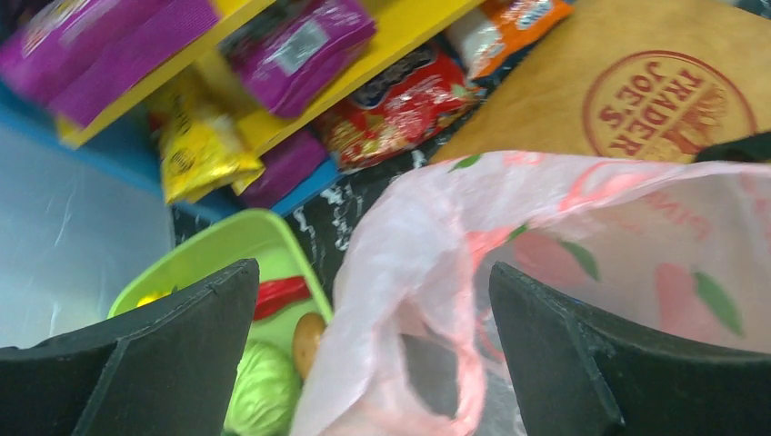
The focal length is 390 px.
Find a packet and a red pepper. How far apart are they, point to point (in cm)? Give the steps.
Packet: at (207, 156), depth ≈ 37.6 cm
Red pepper: at (282, 291), depth ≈ 47.4 cm
Offset in the image plane ≈ 15.4 cm
Depth offset = 47.4 − 37.6 = 9.8 cm
Straight-line distance = √(offset in the image plane² + depth offset²) = √(15.4² + 9.8²) = 18.3 cm
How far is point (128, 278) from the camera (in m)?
0.543
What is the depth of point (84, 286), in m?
0.476
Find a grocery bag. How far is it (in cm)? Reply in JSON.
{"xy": [542, 213], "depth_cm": 29.7}
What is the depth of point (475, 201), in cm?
32.2
